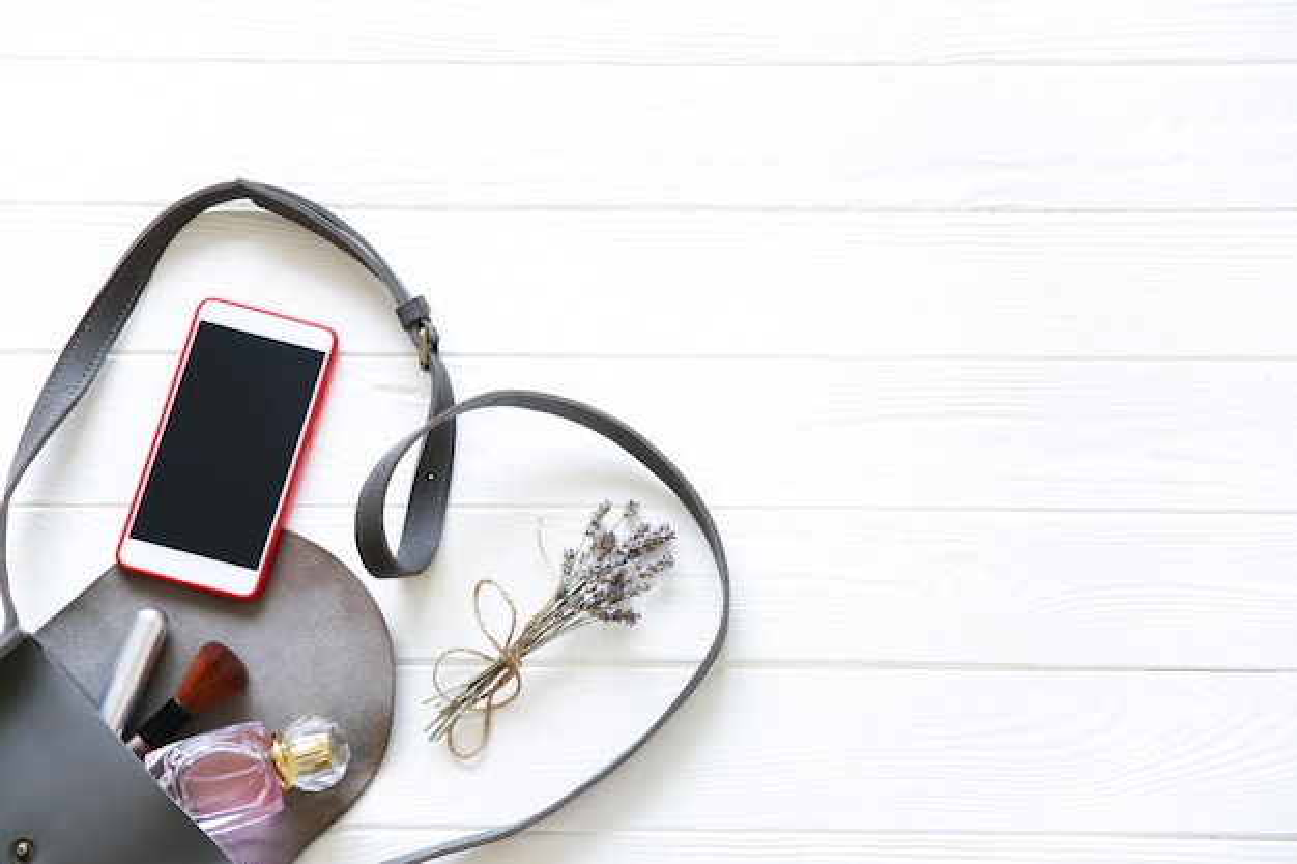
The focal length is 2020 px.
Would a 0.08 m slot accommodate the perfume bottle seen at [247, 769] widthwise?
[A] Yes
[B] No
[A]
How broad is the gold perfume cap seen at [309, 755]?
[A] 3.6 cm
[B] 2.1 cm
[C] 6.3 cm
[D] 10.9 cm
[A]
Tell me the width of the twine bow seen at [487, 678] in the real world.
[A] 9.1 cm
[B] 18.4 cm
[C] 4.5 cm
[C]
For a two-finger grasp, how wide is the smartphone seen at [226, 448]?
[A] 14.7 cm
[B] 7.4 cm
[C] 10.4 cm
[B]
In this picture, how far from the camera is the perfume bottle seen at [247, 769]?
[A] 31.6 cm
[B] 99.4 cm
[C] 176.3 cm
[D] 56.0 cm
[B]
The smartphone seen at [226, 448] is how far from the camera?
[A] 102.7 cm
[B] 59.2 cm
[A]
